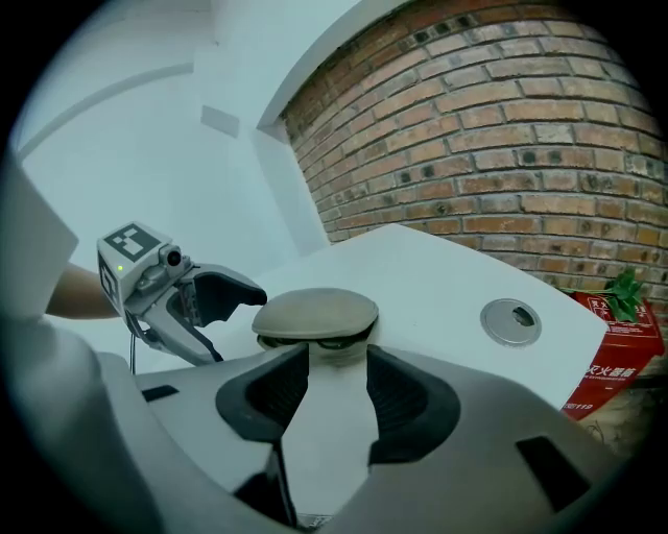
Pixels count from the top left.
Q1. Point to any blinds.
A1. This photo doesn't show any blinds.

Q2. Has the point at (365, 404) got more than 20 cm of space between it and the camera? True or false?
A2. false

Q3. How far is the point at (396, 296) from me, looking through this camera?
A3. The camera is 21.8 cm from the point at (396, 296).

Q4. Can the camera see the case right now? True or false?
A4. true

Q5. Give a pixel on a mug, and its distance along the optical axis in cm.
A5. There isn't a mug in this view.

